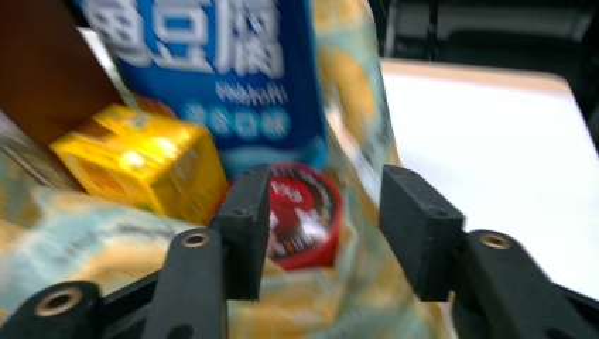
Query: Any idea how far the red round tin at pixel (x=307, y=215) is from the surface at (x=108, y=173)?
Result: Straight line: 9.1 cm.
Query: For the surface at (x=386, y=54) and the surface at (x=249, y=51), how much farther from the camera is the first?
Result: Around 148.3 cm, I think.
Query: Find the real distance, not the image one, between the surface at (x=513, y=212) and the surface at (x=457, y=171).
Result: My estimate is 5.2 cm.
Query: When you look at this photo, can you tell me which of the two, the red round tin at pixel (x=307, y=215) or the surface at (x=406, y=130), is positioned farther away from the camera that took it?
Result: The surface at (x=406, y=130) sits farther back.
